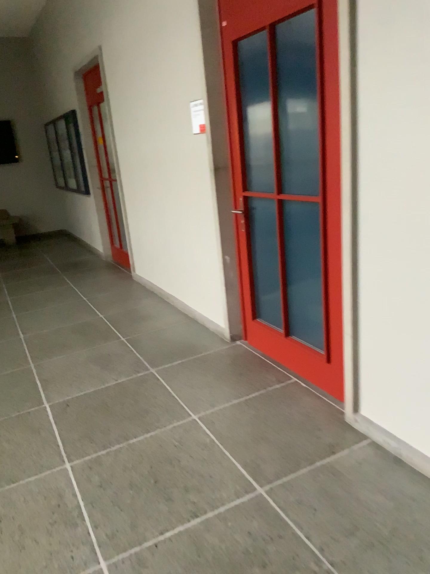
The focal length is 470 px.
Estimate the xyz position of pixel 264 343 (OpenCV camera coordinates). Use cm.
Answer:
(34, 42, 320)

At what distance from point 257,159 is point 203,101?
851 millimetres

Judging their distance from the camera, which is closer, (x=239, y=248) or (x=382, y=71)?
(x=382, y=71)

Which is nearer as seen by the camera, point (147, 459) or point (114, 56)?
point (147, 459)

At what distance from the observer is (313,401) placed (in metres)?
2.63

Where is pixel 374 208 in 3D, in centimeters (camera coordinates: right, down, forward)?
(68, -30, 201)

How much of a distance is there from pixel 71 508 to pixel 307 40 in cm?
373

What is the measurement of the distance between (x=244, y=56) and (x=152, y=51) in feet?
2.44

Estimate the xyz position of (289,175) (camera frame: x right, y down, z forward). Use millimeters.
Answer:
(651, -918, 4121)

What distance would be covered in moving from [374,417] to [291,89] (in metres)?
2.83

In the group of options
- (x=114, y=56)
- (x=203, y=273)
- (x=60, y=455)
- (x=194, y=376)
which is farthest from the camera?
(x=114, y=56)

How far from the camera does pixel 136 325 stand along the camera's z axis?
4.03 metres

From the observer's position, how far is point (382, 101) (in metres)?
1.85

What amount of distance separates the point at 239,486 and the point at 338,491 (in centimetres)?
41

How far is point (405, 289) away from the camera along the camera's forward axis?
6.37 ft

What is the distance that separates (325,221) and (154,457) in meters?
1.43

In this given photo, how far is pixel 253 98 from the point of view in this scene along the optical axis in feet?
13.0

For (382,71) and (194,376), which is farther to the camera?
(194,376)

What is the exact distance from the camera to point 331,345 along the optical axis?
100 inches

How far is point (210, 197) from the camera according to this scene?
3.37 metres

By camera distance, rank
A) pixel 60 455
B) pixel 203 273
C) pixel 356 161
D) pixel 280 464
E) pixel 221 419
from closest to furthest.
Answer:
pixel 356 161, pixel 280 464, pixel 60 455, pixel 221 419, pixel 203 273

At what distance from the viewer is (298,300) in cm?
320

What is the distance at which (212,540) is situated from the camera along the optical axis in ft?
5.90
